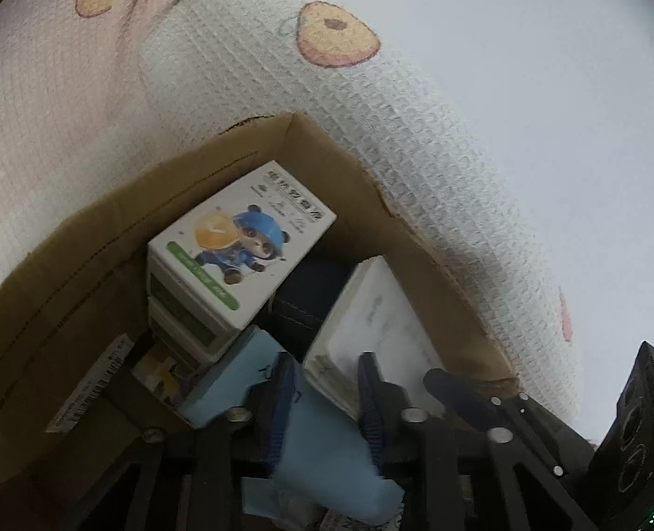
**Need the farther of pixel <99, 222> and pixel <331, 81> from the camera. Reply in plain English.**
Looks like pixel <331, 81>.

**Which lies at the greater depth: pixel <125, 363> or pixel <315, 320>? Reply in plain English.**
Looks like pixel <125, 363>.

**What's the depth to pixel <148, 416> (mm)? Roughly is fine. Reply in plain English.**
It's roughly 173 millimeters from the lens.

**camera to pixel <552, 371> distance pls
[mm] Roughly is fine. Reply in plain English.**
169 millimeters, roughly.

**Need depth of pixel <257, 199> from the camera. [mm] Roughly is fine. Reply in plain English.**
Around 130 millimeters.

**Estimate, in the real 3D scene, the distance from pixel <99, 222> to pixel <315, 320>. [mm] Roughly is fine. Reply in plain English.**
Estimated: 105 millimeters.

